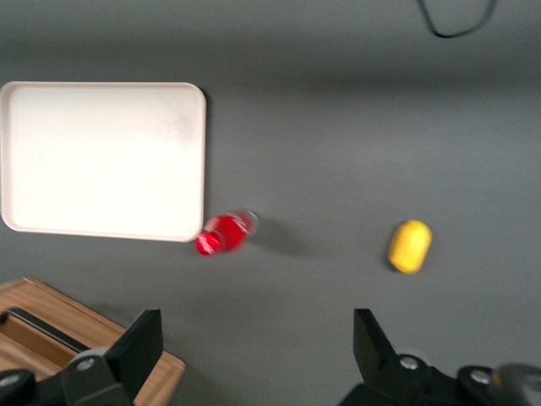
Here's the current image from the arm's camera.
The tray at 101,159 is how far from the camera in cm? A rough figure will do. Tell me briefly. 56 centimeters from the camera.
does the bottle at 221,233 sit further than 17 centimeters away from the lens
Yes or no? Yes.
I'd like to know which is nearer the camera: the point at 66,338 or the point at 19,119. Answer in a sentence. The point at 66,338 is nearer.
